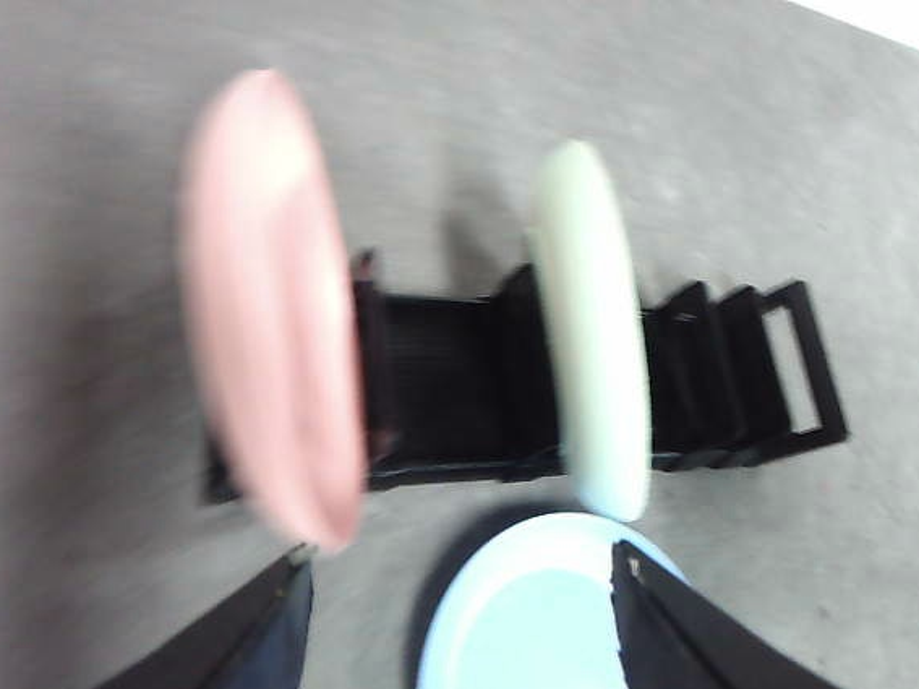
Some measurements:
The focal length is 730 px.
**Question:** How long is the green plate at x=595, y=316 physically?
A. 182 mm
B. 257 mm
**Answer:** A. 182 mm

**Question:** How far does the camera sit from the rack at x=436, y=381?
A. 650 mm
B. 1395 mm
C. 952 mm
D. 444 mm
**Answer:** D. 444 mm

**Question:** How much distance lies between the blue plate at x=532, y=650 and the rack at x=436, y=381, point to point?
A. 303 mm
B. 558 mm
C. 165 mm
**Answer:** C. 165 mm

